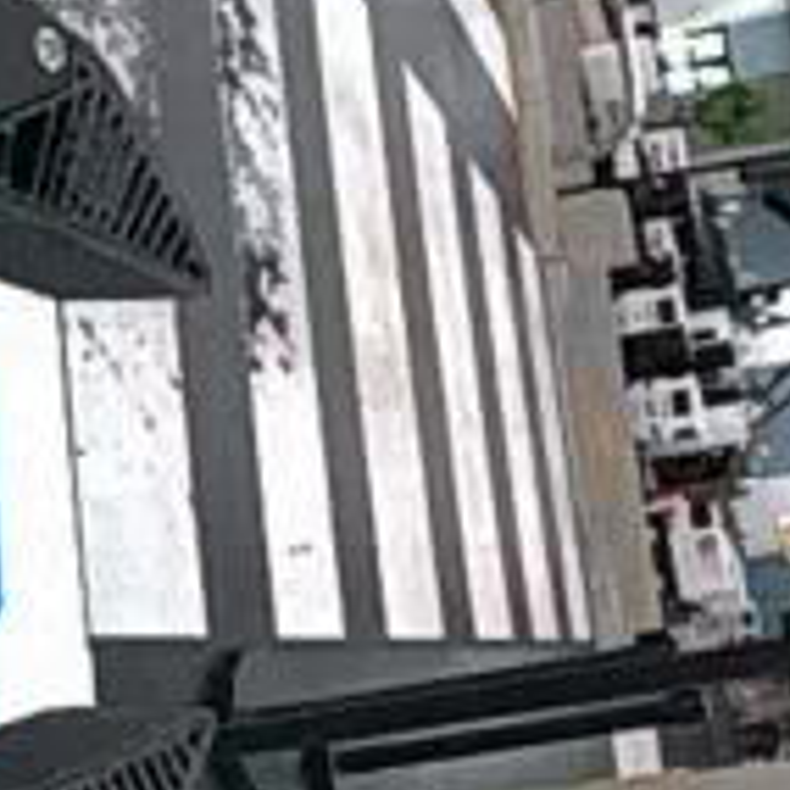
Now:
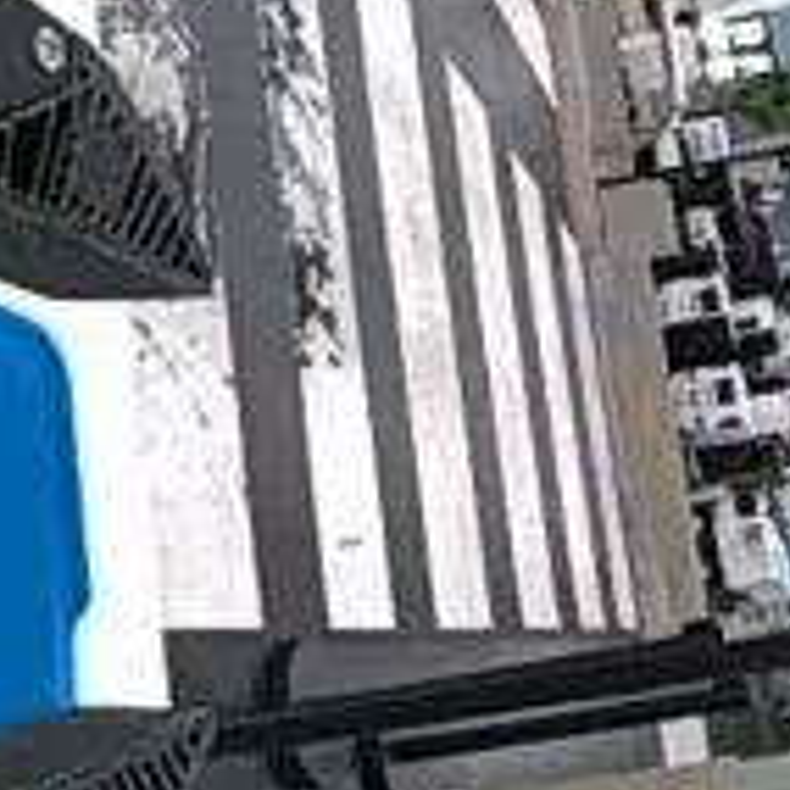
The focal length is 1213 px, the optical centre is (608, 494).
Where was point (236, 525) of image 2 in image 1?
[180, 531]
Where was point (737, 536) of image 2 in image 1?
[692, 547]
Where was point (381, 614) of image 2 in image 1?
[329, 624]
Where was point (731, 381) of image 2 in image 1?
[687, 392]
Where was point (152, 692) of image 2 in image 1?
[78, 705]
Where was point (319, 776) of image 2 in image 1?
[265, 787]
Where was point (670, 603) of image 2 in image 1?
[624, 614]
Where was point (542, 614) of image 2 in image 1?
[495, 625]
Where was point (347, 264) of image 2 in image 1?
[300, 267]
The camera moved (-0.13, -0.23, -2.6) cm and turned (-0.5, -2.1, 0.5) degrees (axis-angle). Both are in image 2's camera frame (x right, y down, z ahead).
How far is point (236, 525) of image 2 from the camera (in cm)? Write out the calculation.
Same point in image 1: (180, 531)
Lens distortion: small
Corrected for the turn = (180, 531) rotated by (0.5, 2.1, -0.5) degrees = (230, 524)
Disparity in x = 230 − 236 = -6 px, too small to triangulate
Estimated depth ≈ 238.9 cm
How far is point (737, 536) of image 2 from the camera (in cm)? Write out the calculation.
Same point in image 1: (692, 547)
Lens distortion: small
Corrected for the turn = (692, 547) rotated by (0.5, 2.1, -0.5) degrees = (737, 536)
Disparity in x = 737 − 737 = 0 px, too small to triangulate
Estimated depth ≈ 890.5 cm
